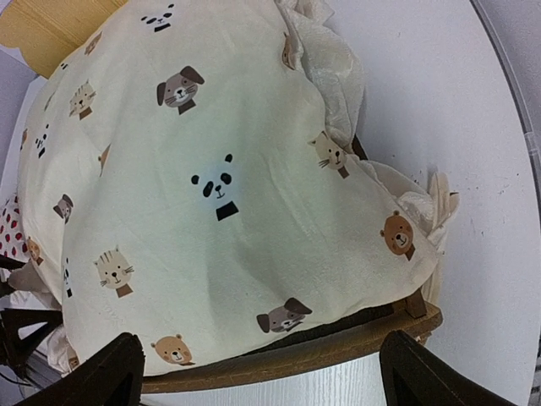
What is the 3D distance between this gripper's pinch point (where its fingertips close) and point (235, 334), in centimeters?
7.2

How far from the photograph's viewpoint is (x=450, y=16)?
299 millimetres

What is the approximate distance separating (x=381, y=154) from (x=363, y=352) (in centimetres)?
20.9

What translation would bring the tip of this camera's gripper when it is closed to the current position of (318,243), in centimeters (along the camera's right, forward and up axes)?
(3.0, 6.1, 3.1)

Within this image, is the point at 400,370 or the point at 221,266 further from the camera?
the point at 221,266

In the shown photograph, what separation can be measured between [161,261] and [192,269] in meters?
0.02

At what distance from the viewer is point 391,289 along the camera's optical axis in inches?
6.16

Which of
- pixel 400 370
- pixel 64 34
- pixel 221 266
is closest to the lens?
pixel 400 370

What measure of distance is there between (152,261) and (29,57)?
0.44 m

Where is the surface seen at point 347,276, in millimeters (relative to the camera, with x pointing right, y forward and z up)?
(45, 153, -40)

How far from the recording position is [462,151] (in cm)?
26.8

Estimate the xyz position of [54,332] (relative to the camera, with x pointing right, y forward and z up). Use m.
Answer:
(-0.238, 0.247, -0.146)

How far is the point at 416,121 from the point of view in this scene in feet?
0.96

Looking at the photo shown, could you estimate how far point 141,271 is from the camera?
166 mm

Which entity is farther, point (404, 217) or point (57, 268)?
point (57, 268)

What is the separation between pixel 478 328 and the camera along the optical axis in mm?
227

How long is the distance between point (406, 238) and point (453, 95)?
0.789 feet

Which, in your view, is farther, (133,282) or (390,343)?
(133,282)

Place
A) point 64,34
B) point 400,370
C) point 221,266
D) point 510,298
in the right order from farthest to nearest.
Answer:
point 64,34 > point 510,298 > point 221,266 > point 400,370

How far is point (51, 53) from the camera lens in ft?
1.11

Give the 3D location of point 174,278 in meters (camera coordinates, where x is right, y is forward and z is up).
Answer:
(-0.053, 0.162, -0.044)

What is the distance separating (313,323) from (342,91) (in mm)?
166

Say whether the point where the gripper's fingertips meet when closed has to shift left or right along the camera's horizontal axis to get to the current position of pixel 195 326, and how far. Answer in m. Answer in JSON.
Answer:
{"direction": "left", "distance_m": 0.041}

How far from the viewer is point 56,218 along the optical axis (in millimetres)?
221

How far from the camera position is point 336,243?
6.08 inches

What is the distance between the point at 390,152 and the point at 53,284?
1.287ft

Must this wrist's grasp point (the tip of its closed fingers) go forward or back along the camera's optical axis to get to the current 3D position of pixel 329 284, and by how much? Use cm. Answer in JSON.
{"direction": "forward", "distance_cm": 5.9}
